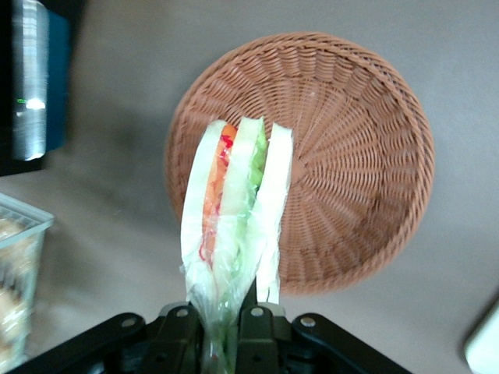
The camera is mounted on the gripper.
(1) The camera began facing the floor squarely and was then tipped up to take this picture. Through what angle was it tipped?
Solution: 16 degrees.
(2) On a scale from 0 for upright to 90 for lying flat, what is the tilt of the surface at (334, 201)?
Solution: 87 degrees.
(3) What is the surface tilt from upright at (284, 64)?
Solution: 36 degrees.
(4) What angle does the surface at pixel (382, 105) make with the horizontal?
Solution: 63 degrees.
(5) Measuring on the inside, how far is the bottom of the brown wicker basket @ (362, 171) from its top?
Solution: 47 mm.
